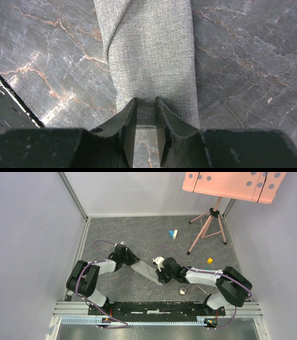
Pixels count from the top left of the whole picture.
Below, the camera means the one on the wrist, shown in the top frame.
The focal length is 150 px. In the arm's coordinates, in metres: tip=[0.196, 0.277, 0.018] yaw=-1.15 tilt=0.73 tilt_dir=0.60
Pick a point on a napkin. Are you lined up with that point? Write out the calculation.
Napkin: at (154, 52)
Spot straight below the gripper: (146, 99)
Error right in the picture ≈ 0.008 m
Error up in the picture ≈ 0.047 m
Picture right, in the arm's axes = (cos(yaw), sin(yaw)) = (cos(-1.15), sin(-1.15)) = (0.408, -0.913)
Picture up, in the arm's axes = (-sin(yaw), cos(yaw)) = (0.913, 0.408)
Move = error right × picture right + error up × picture up = 0.008 × (0.408, -0.913) + 0.047 × (0.913, 0.408) = (0.046, 0.012) m
Target = tip + move = (0.196, 0.277) + (0.046, 0.012) = (0.242, 0.289) m
Length of the move = √(0.046² + 0.012²) = 0.048 m
Lined up (within 0.02 m)? 0.048 ≥ 0.02, so no
